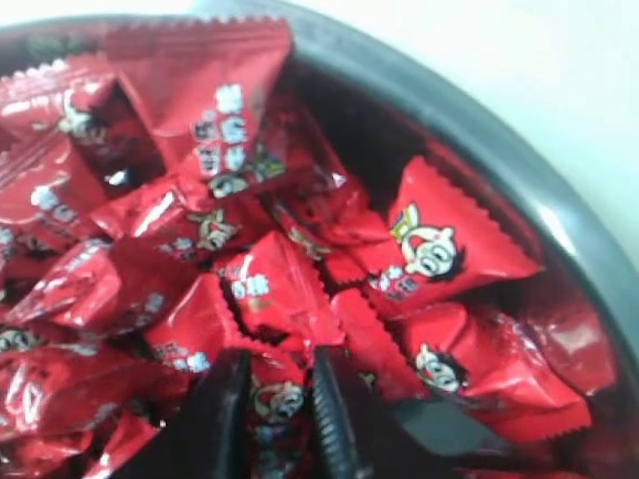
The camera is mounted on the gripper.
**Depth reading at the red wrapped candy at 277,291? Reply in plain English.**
From the lens, the red wrapped candy at 277,291 is about 4.8 inches away.

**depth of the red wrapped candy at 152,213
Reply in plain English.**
The red wrapped candy at 152,213 has a depth from the camera of 4.7 inches.

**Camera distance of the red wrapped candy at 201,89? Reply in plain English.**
The red wrapped candy at 201,89 is at a depth of 3.6 inches.

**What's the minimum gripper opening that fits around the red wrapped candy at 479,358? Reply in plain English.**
The red wrapped candy at 479,358 has a width of 0.9 inches.

